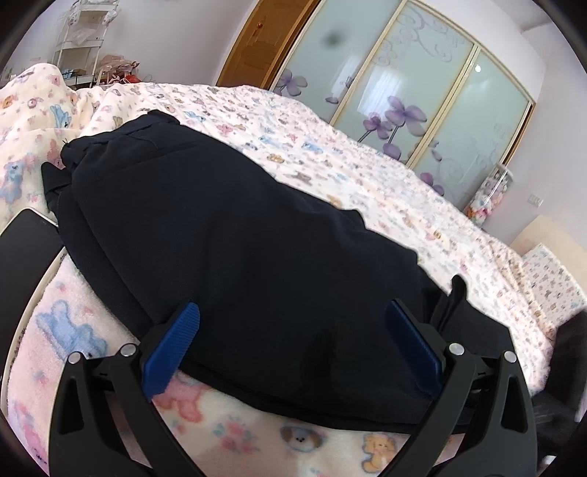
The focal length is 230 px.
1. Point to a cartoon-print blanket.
column 330, row 161
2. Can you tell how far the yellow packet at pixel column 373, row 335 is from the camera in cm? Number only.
No yellow packet in this image
